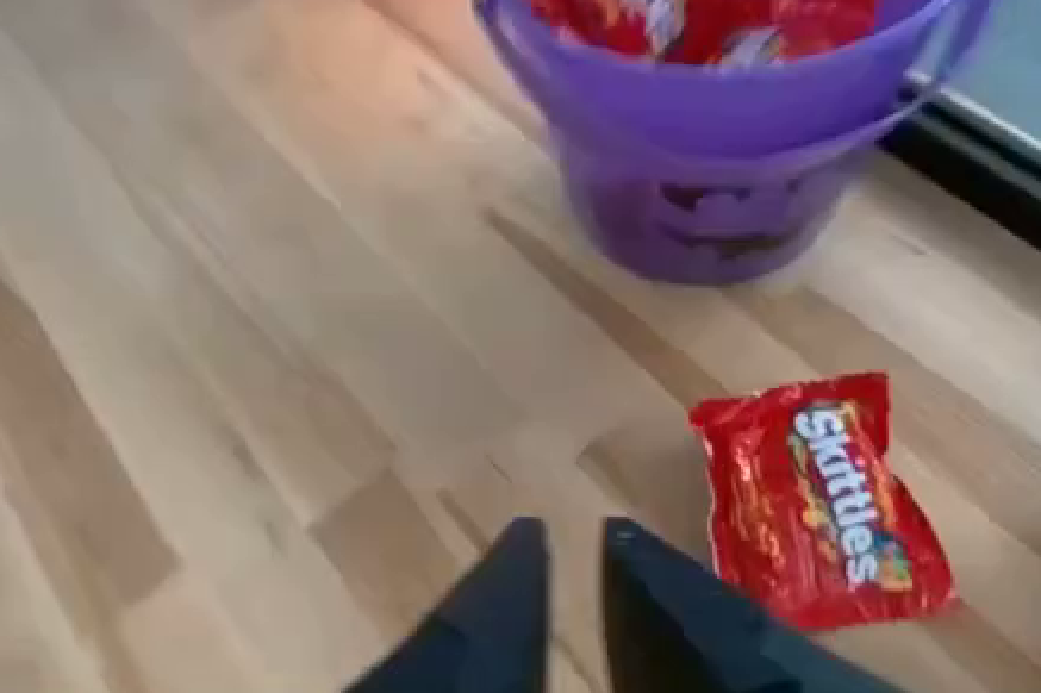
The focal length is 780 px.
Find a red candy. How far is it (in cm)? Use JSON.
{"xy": [823, 539], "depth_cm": 24.2}
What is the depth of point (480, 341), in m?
0.307
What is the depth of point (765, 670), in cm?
6.4
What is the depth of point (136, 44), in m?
0.422
